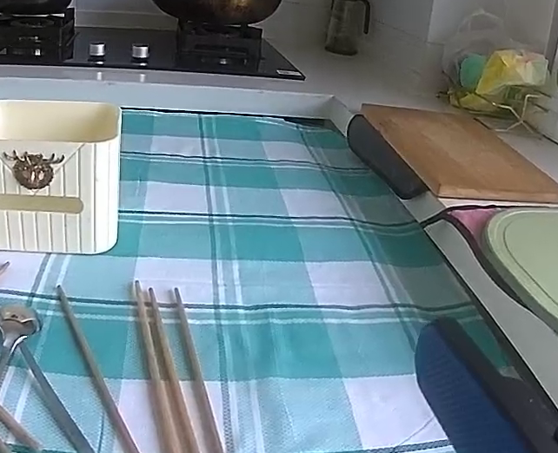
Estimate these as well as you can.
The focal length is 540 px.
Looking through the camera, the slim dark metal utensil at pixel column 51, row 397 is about 35.2 centimeters away.
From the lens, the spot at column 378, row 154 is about 78.0 centimeters away.
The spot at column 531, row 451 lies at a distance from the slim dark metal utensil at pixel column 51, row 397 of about 35.5 centimeters.
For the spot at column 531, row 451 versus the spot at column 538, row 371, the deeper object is the spot at column 538, row 371.
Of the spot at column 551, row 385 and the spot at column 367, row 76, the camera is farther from the spot at column 367, row 76.
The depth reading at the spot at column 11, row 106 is 54.0 centimeters.
